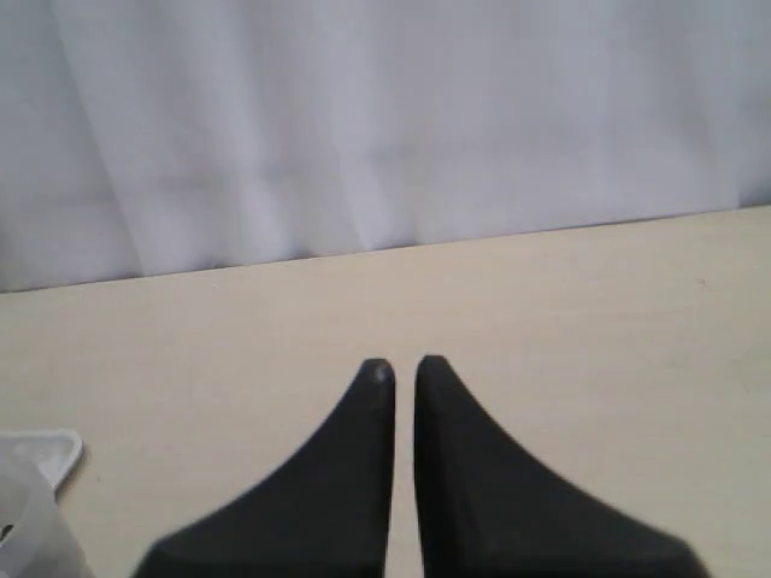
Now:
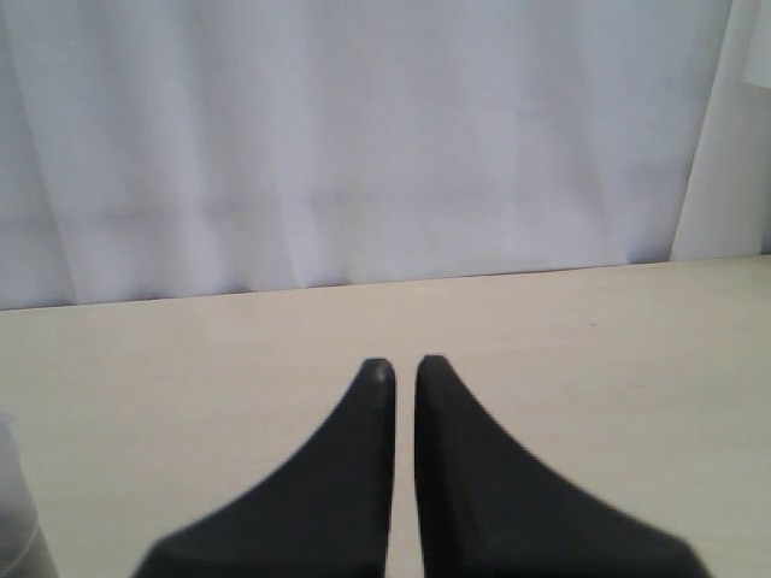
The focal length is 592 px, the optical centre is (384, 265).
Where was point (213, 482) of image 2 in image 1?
hidden
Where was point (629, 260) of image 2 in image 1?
[741, 204]
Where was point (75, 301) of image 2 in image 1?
[142, 273]
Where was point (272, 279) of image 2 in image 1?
[336, 243]
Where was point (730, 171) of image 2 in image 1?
out of view
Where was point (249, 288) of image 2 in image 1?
[314, 253]
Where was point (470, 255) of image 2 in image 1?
[551, 208]
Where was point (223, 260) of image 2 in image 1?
[284, 225]
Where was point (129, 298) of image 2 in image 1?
[193, 267]
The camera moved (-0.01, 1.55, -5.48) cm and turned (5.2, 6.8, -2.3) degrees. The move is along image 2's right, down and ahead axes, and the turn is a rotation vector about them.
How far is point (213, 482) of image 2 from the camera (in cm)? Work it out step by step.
Match in image 1: hidden, so can't triangulate
Estimated depth ≈ 43.0 cm
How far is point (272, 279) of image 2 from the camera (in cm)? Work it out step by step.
Match in image 1: (336, 243)
Lens distortion: small
Corrected for the turn = (336, 243) rotated by (-5.2, -6.8, 2.3) degrees = (264, 294)
Shift in y = 294 − 279 = 15 px
Pixels from centre = 294 − 265 = 29 px
Depth = (focal length × move down − pixels from centre × move ahead) ÷ shift = (592 × 1.55 − 29 × (-5.48)) ÷ 15 = (917.6 − (-158.92)) ÷ 15 = 1076.52 ÷ 15 = 71.8 cm
